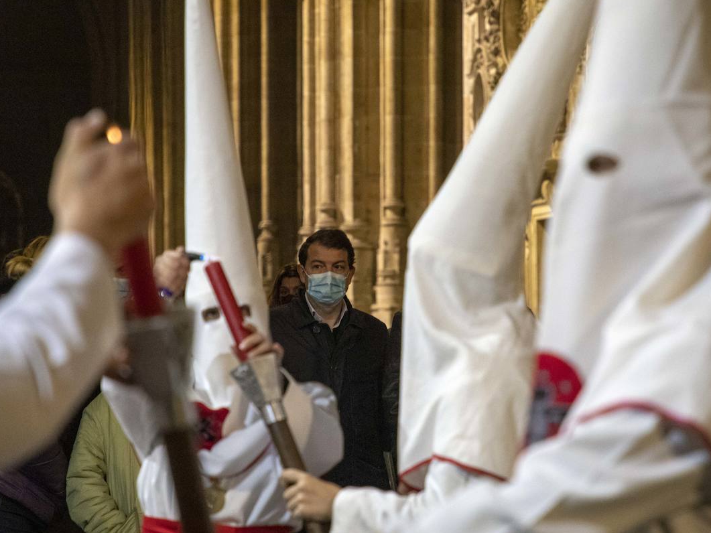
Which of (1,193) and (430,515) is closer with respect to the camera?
(430,515)

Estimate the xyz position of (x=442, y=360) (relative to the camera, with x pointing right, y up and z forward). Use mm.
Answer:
(153, -165, 2431)

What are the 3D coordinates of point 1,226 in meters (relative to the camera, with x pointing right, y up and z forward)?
(-6.60, 0.74, 25.93)

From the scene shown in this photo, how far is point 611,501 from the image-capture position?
1.48 metres

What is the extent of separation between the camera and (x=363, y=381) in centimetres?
481

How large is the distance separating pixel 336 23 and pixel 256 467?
8660mm

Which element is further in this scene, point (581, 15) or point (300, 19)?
point (300, 19)

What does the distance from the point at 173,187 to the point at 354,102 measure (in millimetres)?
6888

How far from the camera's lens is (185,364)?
1458 mm

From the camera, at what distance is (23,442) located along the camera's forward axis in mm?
1403

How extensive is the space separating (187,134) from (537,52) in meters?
1.10

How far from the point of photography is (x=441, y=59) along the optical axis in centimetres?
1090

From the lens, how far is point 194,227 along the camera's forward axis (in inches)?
125

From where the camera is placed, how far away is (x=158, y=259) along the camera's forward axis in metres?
2.86

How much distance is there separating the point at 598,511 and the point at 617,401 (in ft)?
0.39

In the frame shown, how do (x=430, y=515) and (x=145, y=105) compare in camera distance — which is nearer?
(x=430, y=515)

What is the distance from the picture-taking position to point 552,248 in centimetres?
168

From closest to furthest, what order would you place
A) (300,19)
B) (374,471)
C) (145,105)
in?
(374,471) < (300,19) < (145,105)

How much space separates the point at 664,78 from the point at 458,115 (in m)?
9.57

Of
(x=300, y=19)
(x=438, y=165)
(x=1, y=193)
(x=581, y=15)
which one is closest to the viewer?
(x=581, y=15)

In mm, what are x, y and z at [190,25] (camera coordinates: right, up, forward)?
(-381, 559, 3212)

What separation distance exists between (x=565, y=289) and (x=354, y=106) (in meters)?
9.64

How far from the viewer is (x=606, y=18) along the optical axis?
173 centimetres
